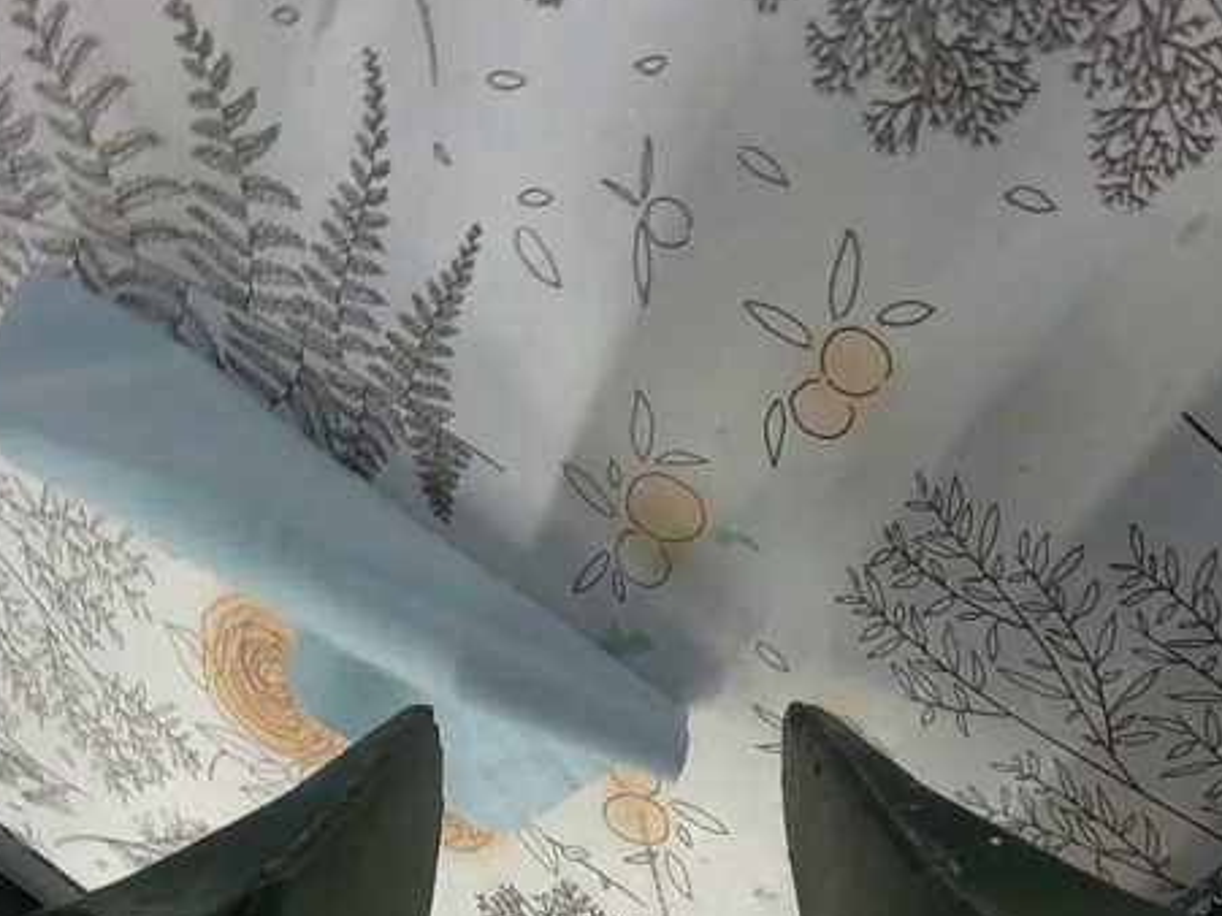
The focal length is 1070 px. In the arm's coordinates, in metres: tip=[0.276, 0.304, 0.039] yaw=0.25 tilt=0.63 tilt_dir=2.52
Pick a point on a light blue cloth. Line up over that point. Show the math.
Light blue cloth: at (93, 402)
Where the gripper would land: (679, 655)
Gap right in the picture ≈ -0.089 m
Gap up in the picture ≈ 0.040 m
Picture right, in the arm's axes = (cos(yaw), sin(yaw)) = (cos(0.25), sin(0.25)) = (0.969, 0.247)
Picture up, in the arm's axes = (-sin(yaw), cos(yaw)) = (-0.247, 0.969)
Move = gap right · picture right + gap up · picture up = -0.089 · (0.969, 0.247) + 0.040 · (-0.247, 0.969) = (-0.096, 0.017) m
Target = tip + move = (0.276, 0.304) + (-0.096, 0.017) = (0.180, 0.321) m
Length of the move = √((-0.096)² + 0.017²) = 0.097 m
Lined up before moving (within 0.02 m)? 0.097 ≥ 0.02, so no
